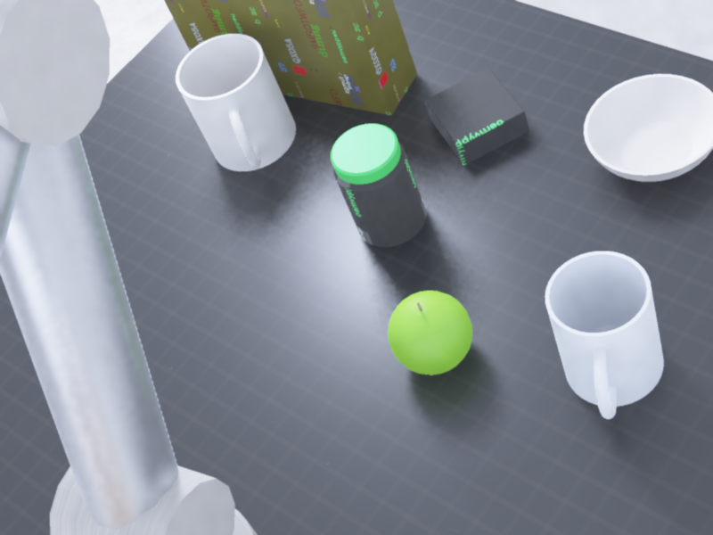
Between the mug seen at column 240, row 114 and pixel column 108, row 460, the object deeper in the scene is the mug seen at column 240, row 114.
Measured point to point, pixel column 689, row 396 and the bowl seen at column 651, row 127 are 29 cm apart.
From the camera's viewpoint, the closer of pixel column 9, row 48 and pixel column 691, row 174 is pixel column 9, row 48.
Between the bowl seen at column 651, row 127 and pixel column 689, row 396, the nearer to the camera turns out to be pixel column 689, row 396.
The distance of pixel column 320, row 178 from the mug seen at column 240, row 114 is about 10 cm.
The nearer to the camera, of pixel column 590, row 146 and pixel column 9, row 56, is pixel column 9, row 56.
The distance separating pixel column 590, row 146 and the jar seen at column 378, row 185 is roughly 20 cm.
